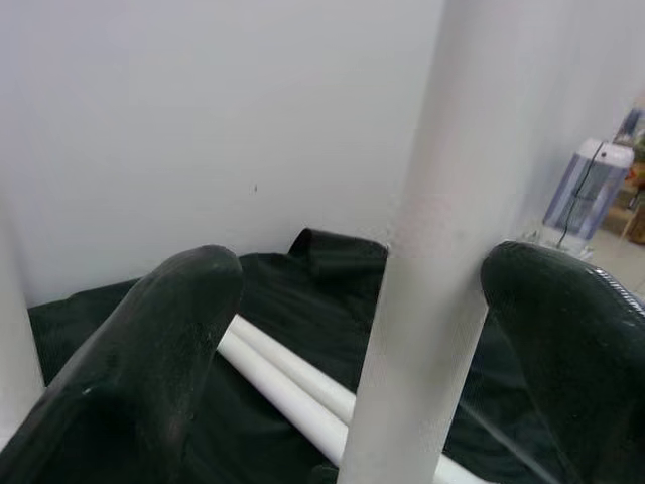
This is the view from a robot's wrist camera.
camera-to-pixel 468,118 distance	9.0 cm
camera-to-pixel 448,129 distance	9.2 cm
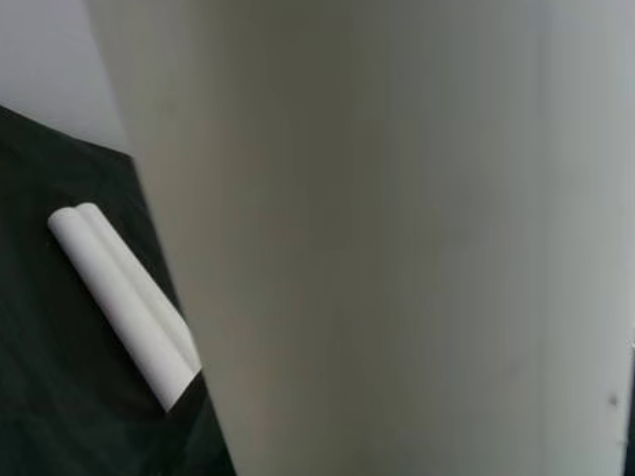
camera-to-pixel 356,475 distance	6.0 cm
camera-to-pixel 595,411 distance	5.9 cm
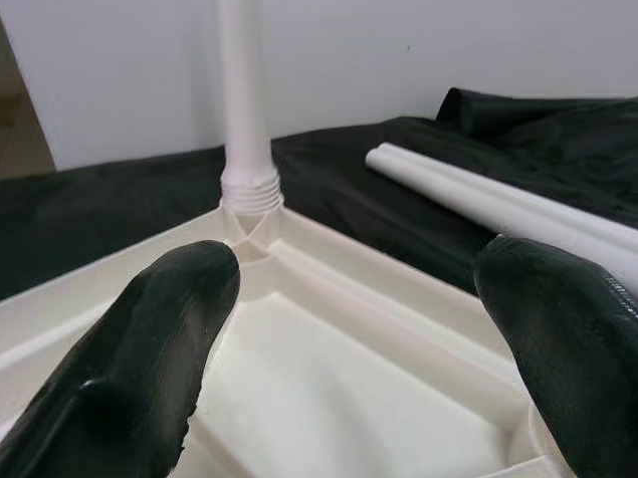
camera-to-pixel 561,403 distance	7.3 cm
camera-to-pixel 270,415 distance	24.1 cm
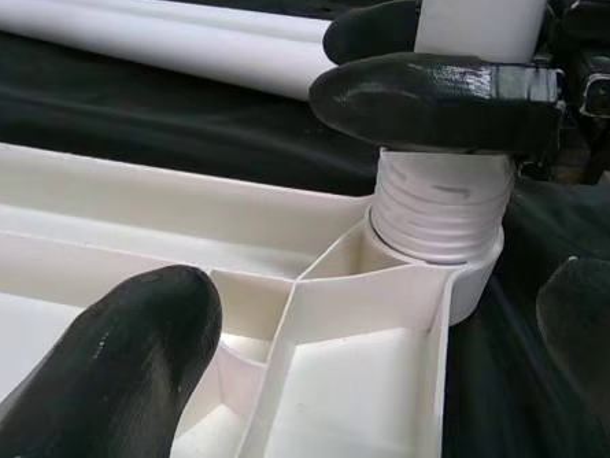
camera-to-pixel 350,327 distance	21.9 cm
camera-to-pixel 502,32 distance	15.8 cm
